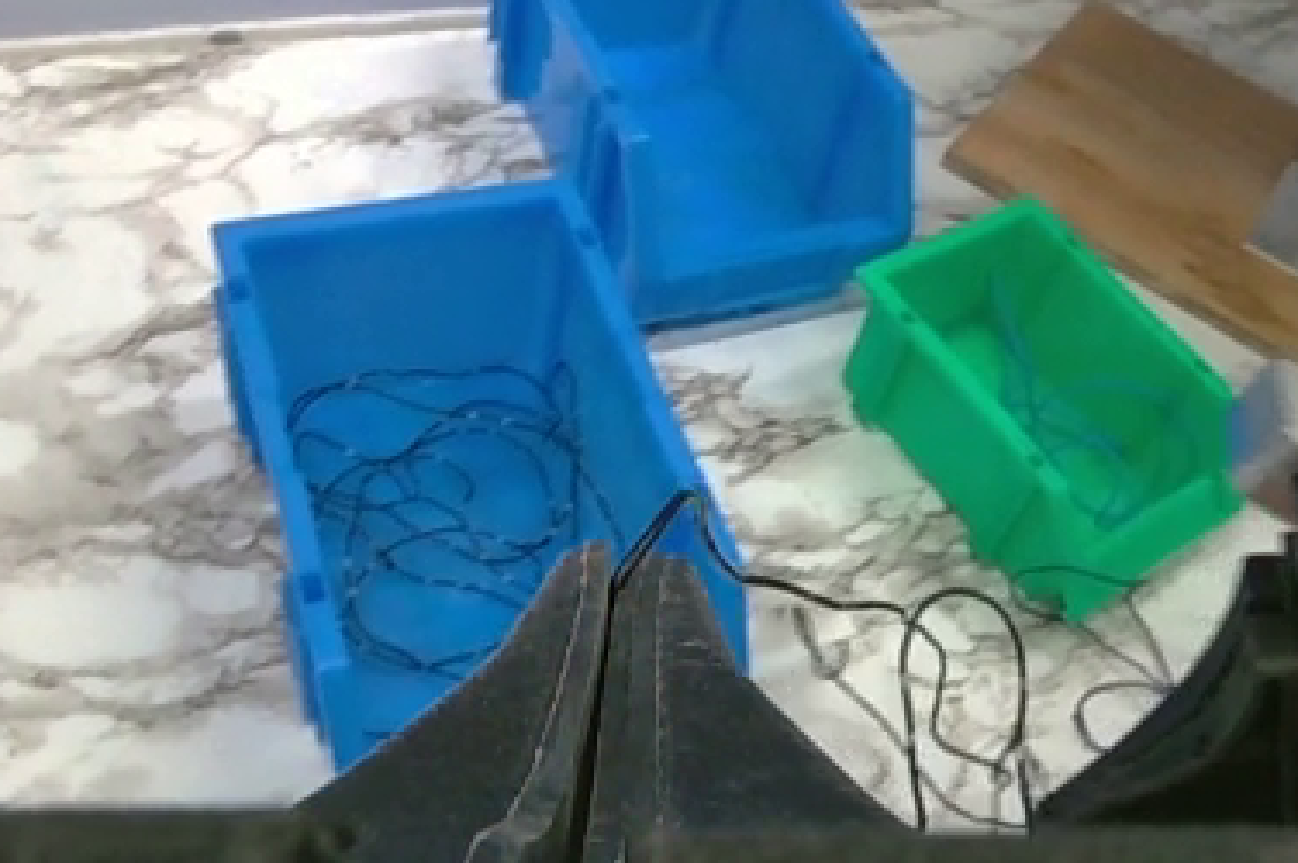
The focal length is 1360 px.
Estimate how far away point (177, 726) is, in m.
0.52
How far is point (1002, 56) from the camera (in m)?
0.89
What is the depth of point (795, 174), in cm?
76.0
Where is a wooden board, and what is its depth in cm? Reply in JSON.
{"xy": [1120, 125], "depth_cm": 84.1}
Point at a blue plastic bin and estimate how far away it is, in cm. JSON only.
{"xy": [723, 115], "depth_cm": 79.4}
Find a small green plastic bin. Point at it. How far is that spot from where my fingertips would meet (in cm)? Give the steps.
Where the fingertips would meet: pixel (631, 587), depth ≈ 14.9 cm
Small green plastic bin: pixel (1044, 350), depth ≈ 69.9 cm
Forward = object depth − fingertip depth = 69.9 − 14.9 = 55.0 cm
Right of the fingertips ≈ 19.0 cm
Down from the fingertips ≈ -5.3 cm
Total distance = √(forward² + right² + down²) = √(55.0² + 19.0² + (-5.3)²) = 58.4 cm
